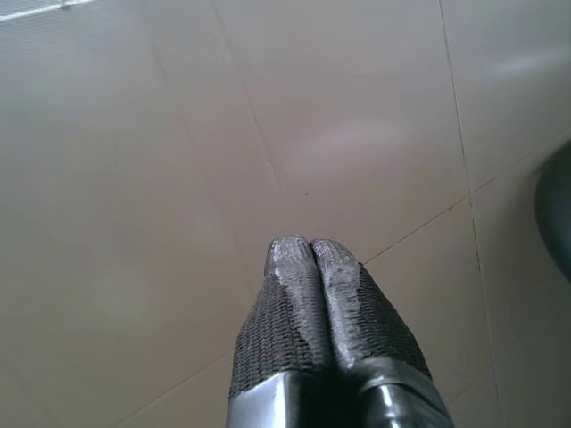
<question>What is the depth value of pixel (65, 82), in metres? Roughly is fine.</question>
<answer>Approximately 0.18m</answer>
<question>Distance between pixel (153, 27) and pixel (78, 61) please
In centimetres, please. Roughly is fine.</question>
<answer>Approximately 4cm</answer>
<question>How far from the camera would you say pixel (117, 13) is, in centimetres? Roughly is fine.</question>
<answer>Approximately 18cm</answer>
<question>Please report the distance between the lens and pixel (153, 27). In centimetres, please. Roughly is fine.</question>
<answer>Approximately 19cm</answer>
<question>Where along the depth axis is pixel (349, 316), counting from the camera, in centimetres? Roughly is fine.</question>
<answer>Approximately 6cm</answer>
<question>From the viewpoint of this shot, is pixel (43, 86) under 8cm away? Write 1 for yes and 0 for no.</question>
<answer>0</answer>
